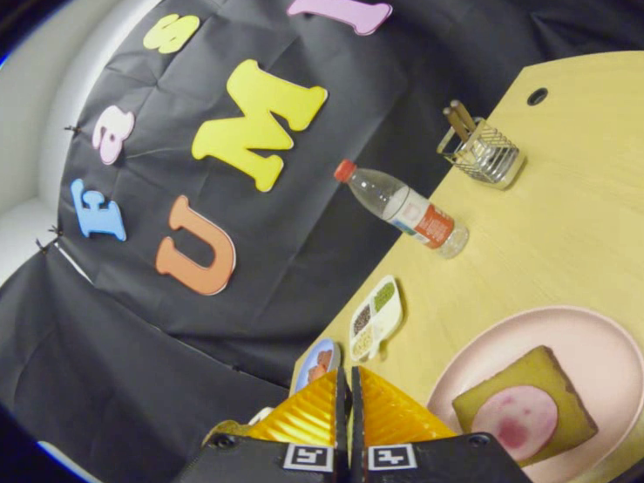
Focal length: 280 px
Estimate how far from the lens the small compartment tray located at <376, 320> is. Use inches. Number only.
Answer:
19.6
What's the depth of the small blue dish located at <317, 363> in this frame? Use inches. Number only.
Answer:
24.7
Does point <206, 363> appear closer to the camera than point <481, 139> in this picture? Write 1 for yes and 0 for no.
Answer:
0
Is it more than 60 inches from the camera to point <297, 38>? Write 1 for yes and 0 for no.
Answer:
0
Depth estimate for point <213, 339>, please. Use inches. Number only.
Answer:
36.7
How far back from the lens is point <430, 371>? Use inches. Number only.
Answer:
12.1
